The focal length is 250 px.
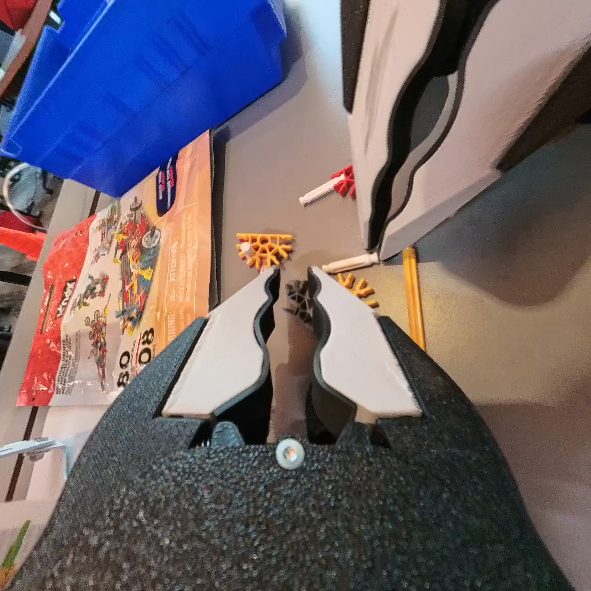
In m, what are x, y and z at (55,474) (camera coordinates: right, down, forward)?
(-0.226, 0.168, 0.233)

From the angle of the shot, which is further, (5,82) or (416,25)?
(5,82)

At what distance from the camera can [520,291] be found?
107mm

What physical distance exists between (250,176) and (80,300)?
24.7 cm

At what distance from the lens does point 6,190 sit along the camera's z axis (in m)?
0.797

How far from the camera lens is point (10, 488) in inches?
11.08

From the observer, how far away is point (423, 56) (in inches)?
3.04

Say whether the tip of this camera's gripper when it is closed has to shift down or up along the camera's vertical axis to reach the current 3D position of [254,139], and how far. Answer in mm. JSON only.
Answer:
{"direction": "up", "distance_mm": 123}

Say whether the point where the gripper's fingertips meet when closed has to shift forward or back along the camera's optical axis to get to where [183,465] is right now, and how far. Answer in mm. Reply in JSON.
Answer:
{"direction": "back", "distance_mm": 102}

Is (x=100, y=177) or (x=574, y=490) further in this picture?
(x=100, y=177)

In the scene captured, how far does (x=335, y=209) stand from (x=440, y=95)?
0.072 meters

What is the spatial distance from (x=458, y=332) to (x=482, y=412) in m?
0.034

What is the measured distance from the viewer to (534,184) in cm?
11.4

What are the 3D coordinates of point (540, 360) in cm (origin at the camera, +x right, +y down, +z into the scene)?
(9.8, 2.6, 9.9)

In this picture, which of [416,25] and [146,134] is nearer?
[416,25]

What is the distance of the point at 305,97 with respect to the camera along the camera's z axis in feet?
0.661

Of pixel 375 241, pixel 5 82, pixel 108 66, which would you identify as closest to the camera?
pixel 375 241

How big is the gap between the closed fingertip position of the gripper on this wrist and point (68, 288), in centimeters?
34.1

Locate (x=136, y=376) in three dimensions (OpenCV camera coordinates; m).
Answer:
(-0.046, 0.024, 0.072)

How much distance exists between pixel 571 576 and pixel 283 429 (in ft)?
0.387

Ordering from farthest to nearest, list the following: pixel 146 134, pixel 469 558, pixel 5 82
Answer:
pixel 5 82, pixel 146 134, pixel 469 558

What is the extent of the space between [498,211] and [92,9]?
0.488 m

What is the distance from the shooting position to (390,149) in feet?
0.320

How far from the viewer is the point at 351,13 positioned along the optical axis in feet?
0.281

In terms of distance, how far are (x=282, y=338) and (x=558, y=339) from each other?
0.128 metres

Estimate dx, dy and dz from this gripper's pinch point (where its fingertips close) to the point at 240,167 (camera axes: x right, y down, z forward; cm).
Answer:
(-4.9, -9.9, 6.9)

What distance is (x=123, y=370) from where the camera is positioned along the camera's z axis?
220mm
